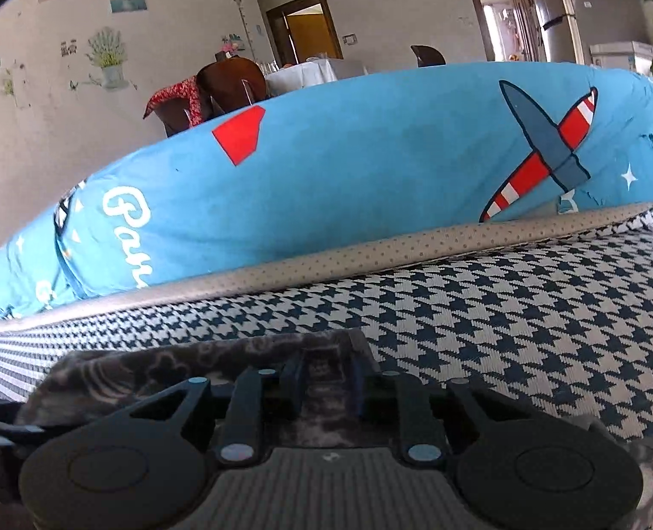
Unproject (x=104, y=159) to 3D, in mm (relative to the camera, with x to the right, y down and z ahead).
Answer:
(-1181, -581, 1334)

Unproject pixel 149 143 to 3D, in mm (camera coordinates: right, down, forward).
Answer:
(-1039, -731, 1580)

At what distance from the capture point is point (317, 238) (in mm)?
307

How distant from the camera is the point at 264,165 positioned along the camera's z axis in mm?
298

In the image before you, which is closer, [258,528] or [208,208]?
[258,528]

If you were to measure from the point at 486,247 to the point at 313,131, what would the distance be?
0.188 m

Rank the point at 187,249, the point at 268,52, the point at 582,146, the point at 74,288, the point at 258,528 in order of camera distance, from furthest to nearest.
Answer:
the point at 268,52
the point at 74,288
the point at 187,249
the point at 582,146
the point at 258,528

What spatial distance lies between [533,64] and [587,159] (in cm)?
11.2

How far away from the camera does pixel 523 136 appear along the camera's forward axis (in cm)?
24.5

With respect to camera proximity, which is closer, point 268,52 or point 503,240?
point 503,240

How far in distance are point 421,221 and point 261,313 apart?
0.166 metres

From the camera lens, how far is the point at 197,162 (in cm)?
30.9

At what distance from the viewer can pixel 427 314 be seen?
21.0 cm

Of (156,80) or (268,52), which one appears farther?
(268,52)

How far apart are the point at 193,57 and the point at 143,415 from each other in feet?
8.309

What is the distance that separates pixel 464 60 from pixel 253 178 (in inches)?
144.83

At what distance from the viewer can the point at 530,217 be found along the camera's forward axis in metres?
0.261

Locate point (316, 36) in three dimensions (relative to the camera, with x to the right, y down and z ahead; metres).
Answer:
(-0.137, -2.921, 3.293)

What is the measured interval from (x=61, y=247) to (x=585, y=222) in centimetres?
67.5

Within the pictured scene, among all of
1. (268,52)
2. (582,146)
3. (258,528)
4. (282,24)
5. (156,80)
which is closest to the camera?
(258,528)

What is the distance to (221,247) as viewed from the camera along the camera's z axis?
0.329 m

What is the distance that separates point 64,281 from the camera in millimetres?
389

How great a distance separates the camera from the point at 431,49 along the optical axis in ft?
6.063
